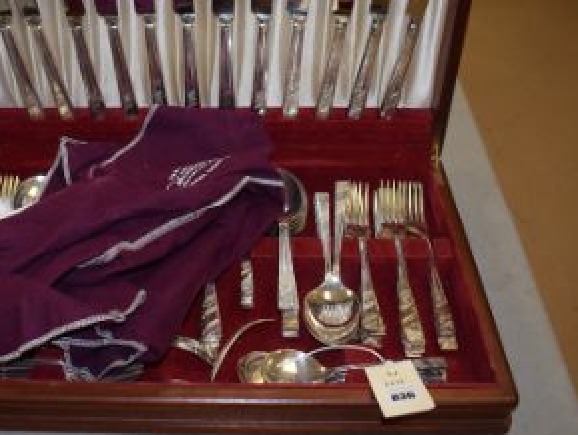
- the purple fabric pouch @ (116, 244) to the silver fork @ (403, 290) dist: 8.8 inches
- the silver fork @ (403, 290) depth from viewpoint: 31.9 inches
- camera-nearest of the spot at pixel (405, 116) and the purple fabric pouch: the purple fabric pouch
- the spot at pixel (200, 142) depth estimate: 34.5 inches
